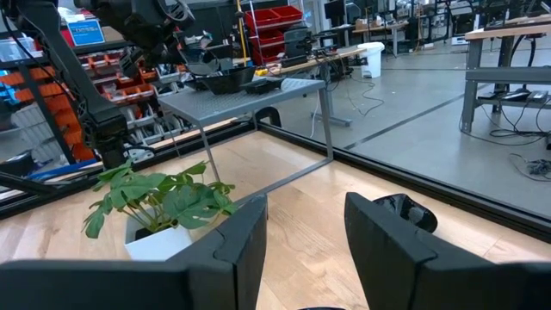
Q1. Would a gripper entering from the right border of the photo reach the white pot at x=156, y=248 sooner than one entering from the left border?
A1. no

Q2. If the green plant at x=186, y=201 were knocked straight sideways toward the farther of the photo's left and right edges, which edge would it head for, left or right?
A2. right

